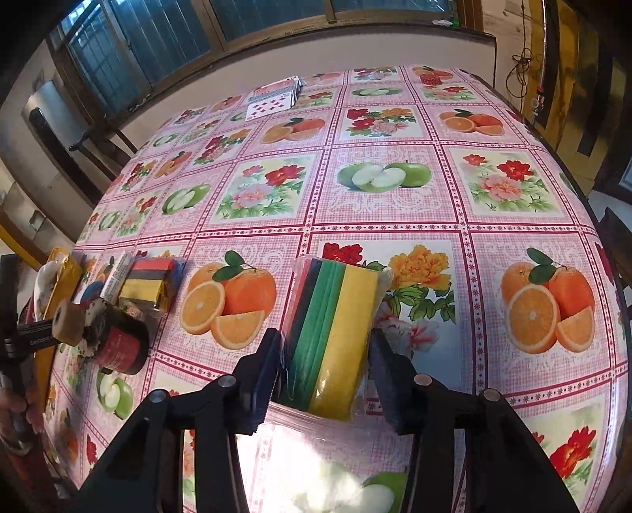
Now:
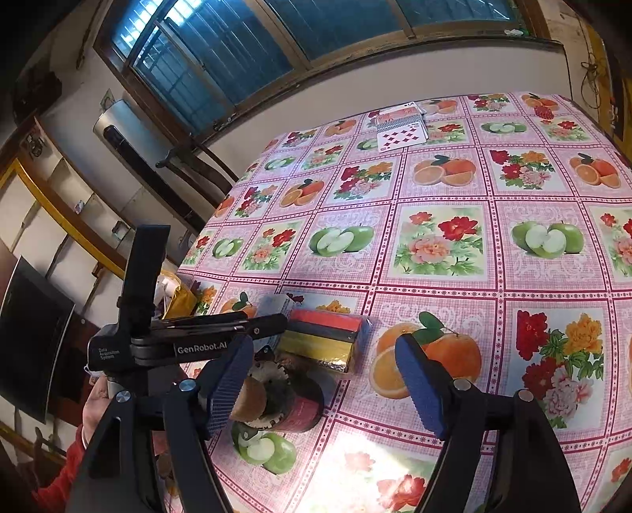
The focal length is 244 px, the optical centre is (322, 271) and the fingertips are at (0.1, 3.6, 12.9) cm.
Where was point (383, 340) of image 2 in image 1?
[193, 280]
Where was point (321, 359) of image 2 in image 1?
[142, 298]
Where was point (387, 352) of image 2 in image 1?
[194, 290]
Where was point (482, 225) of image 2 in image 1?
[308, 170]
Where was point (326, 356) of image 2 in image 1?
[145, 295]
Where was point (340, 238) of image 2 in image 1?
[184, 197]
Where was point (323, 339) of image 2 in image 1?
[146, 281]
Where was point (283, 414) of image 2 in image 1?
[100, 342]
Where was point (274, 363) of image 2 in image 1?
[101, 299]
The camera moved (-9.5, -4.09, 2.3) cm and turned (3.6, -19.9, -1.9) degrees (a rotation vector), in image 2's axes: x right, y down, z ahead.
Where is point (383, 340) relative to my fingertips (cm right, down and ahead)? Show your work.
In image 1: (193, 280)
Lens distortion: too large to triangulate
Depth by eye ≈ 20.0 cm
Right of the camera ≈ 5.3 cm
Down from the camera ≈ 5.9 cm
From the fingertips = (right, down, depth) - fingertips = (5.3, 5.9, 20.0) - (0.1, 3.6, 12.9) = (5.2, 2.3, 7.1) cm
If I closed now, would that point be between the fingertips? no
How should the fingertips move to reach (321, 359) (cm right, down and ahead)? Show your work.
In image 1: (142, 298)
Lens distortion: too large to triangulate
Depth by eye ≈ 19.6 cm
Right of the camera ≈ -0.1 cm
Down from the camera ≈ 7.4 cm
From the fingertips = (right, down, depth) - fingertips = (-0.1, 7.4, 19.6) - (0.1, 3.6, 12.9) = (-0.2, 3.8, 6.7) cm
If I closed now, would that point be between the fingertips? no
